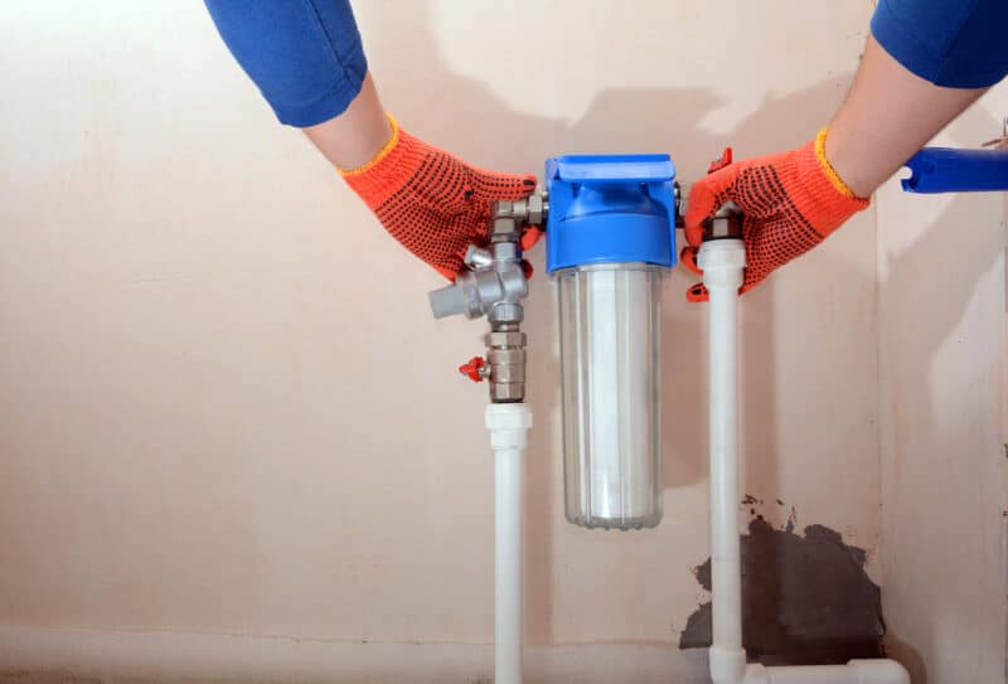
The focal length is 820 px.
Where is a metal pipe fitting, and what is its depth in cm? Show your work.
Location: (495, 295)
Endpoints: (490, 398), (505, 202)
Size in pixels = sqrt((505 - 490)^2 + (398 - 202)^2) = 197 px
Real size: about 18.6 cm
Distance from the camera = focal length * real size / size in pixels = 820 * 18.6 / 197 = 77.4 cm
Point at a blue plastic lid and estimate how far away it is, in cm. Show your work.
Location: (610, 210)
Endpoints: (548, 217), (674, 204)
Size in pixels = sqrt((674 - 548)^2 + (217 - 204)^2) = 127 px
Real size: about 11.3 cm
Distance from the camera = focal length * real size / size in pixels = 820 * 11.3 / 127 = 73.0 cm
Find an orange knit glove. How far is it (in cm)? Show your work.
Location: (431, 199)
Endpoints: (340, 171), (489, 217)
Size in pixels = sqrt((489 - 340)^2 + (217 - 171)^2) = 156 px
Real size: about 13.8 cm
Distance from the camera = focal length * real size / size in pixels = 820 * 13.8 / 156 = 72.5 cm
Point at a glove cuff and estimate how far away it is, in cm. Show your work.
Location: (823, 189)
Endpoints: (805, 145), (838, 227)
Size in pixels = sqrt((838 - 805)^2 + (227 - 145)^2) = 88 px
Real size: about 7.0 cm
Distance from the camera = focal length * real size / size in pixels = 820 * 7.0 / 88 = 65.2 cm
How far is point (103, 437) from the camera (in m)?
0.979
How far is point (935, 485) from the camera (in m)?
0.814
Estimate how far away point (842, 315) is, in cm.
91.5
